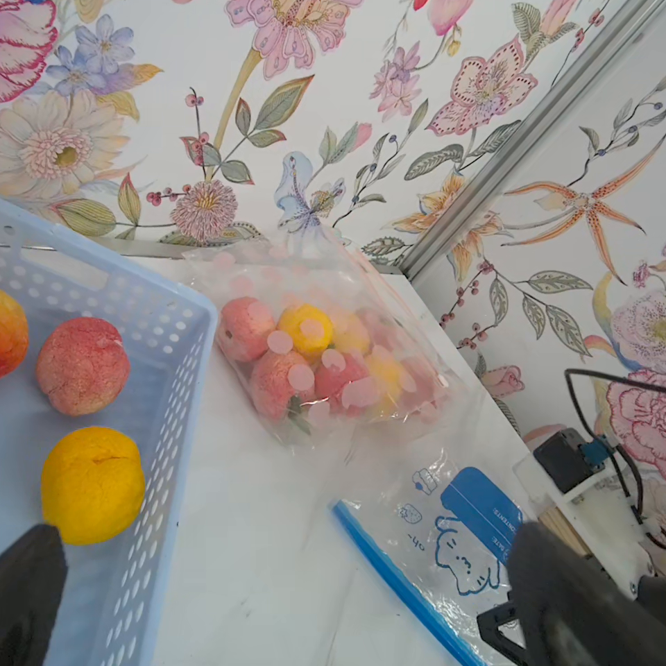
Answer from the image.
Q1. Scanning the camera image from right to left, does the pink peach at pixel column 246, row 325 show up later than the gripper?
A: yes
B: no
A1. A

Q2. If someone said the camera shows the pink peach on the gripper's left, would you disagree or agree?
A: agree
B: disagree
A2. A

